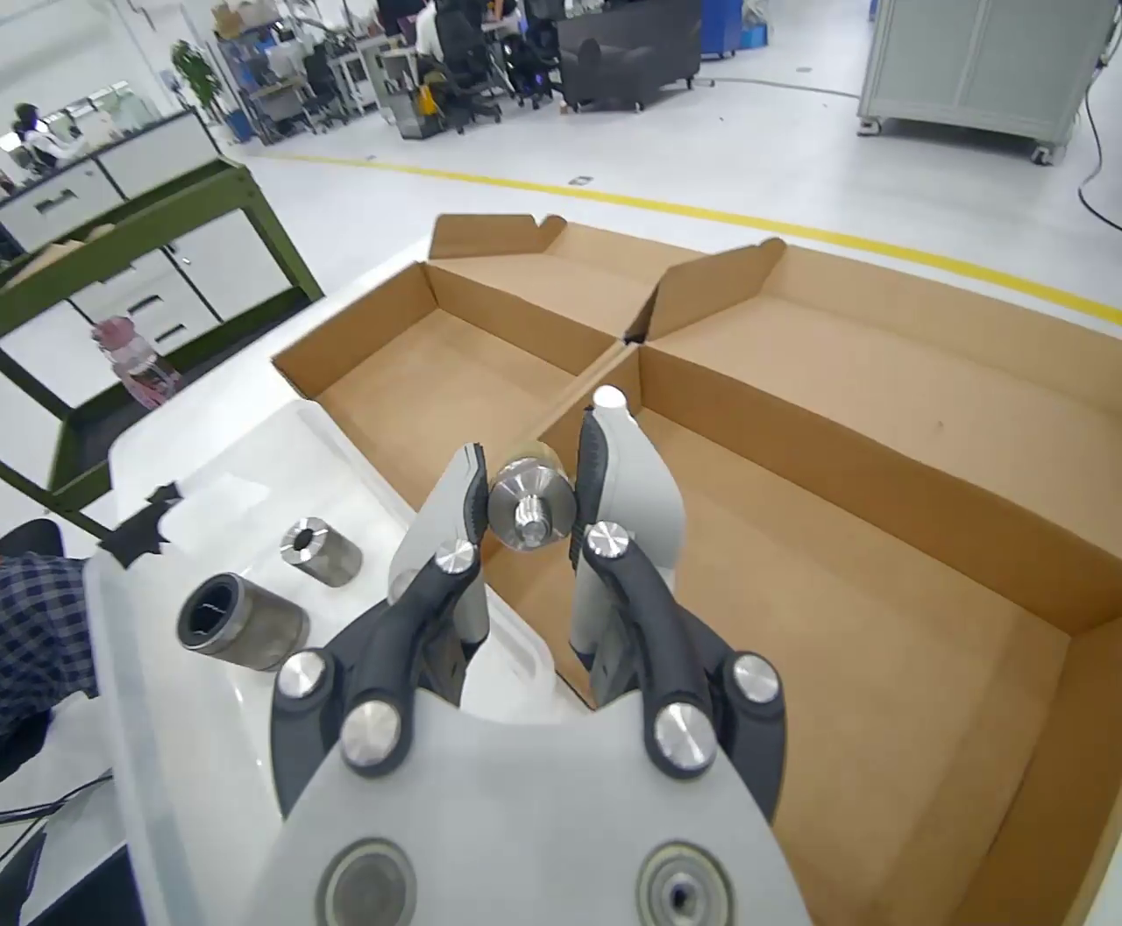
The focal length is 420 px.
Query: The silver metal cylinder near (313, 544) length?
Result: ~60 mm.
Query: Does the silver metal cylinder near (313, 544) surpass 16 mm in width?
Result: Yes.
Query: Could you work out the distance between the silver metal cylinder near (313, 544) and the bottle near (145, 374)?
Result: ~922 mm.
Query: What distance separates the bottle near (145, 374) from the camera?
Result: ~874 mm.
